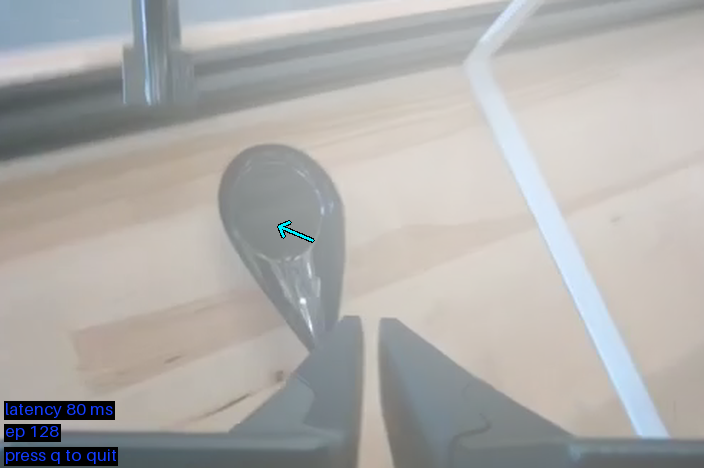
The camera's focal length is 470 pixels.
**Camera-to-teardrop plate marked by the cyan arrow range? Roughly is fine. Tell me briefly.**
About 198 mm.

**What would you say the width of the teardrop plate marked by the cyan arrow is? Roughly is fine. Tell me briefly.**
I'd estimate 50 mm.

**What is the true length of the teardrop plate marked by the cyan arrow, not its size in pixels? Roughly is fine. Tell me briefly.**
close to 78 mm

